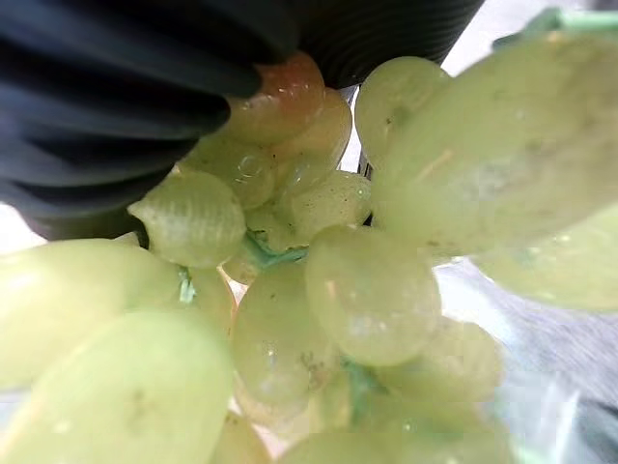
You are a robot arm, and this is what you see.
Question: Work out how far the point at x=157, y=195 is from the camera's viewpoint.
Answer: Roughly 6.6 cm.

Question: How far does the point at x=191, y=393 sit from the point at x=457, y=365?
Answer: Roughly 5.5 cm.

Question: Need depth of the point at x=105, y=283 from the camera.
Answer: Roughly 6.2 cm.

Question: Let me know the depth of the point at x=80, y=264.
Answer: Roughly 6.1 cm.

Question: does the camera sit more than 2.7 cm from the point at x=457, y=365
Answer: Yes.

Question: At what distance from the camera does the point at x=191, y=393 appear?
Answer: Roughly 6.3 cm.

